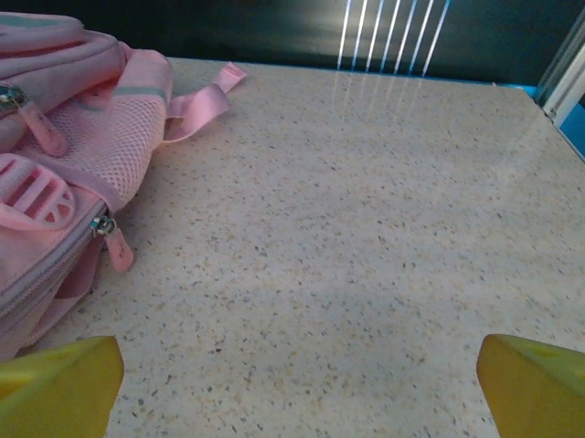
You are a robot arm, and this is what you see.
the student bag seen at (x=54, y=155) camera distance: 0.201 m
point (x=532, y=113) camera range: 0.395 m
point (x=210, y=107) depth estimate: 0.309 m
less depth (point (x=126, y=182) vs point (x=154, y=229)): Point (x=126, y=182)
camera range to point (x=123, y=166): 0.207 m
